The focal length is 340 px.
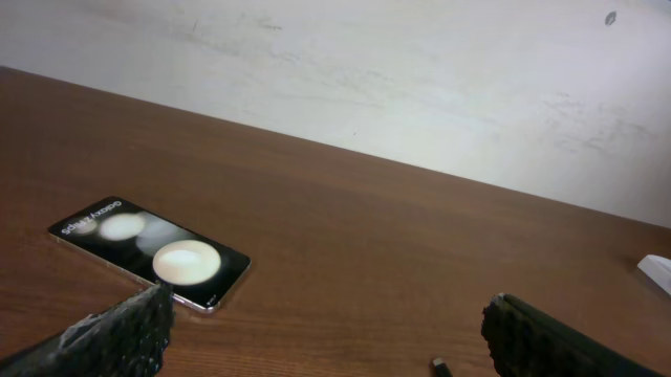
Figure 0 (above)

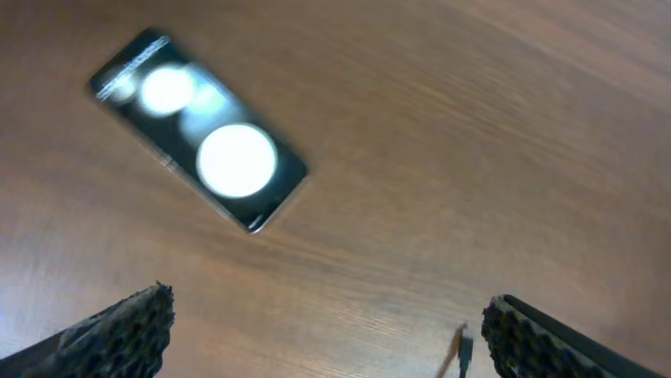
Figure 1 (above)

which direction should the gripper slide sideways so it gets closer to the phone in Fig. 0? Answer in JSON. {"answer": "left"}
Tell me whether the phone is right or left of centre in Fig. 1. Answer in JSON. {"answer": "left"}
